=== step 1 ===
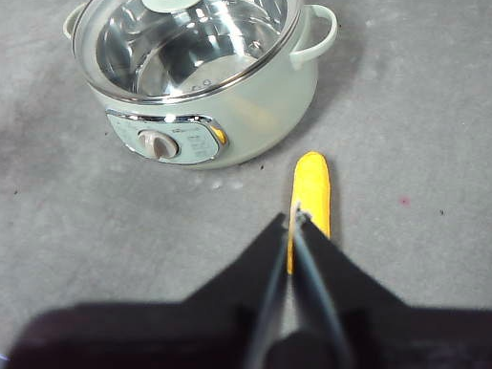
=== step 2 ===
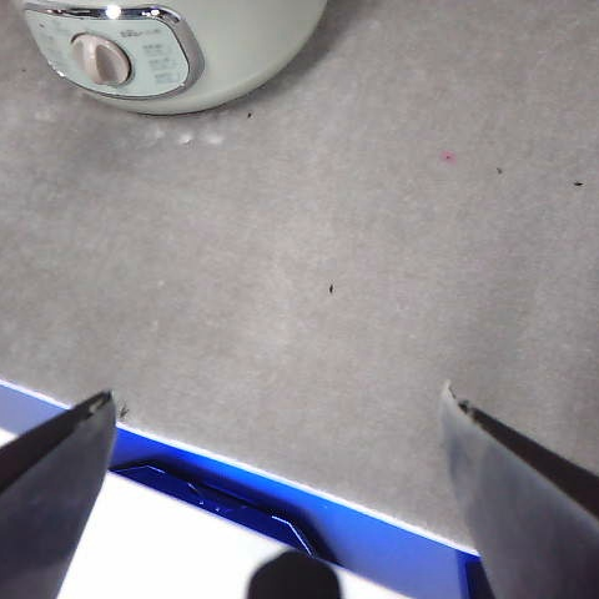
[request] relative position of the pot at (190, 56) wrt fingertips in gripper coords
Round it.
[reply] I can touch the pot at (190, 56) with my fingertips by moving 6 cm to the left, 9 cm up and 29 cm forward.
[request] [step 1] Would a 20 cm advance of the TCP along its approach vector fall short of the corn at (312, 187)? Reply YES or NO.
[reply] YES
